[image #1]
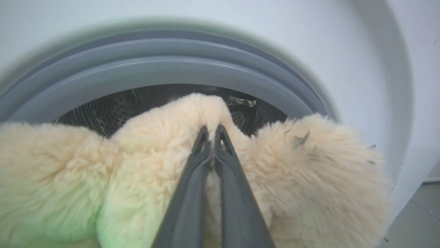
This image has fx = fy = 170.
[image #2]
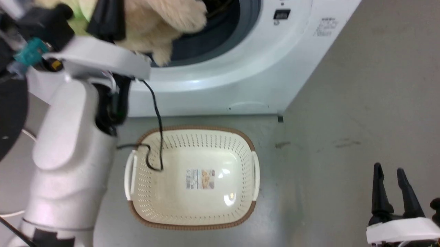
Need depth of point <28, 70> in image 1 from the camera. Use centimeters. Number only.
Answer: 9
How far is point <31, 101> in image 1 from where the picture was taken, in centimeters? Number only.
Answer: 9
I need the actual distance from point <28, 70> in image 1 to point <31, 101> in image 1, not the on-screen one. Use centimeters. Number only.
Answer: 2
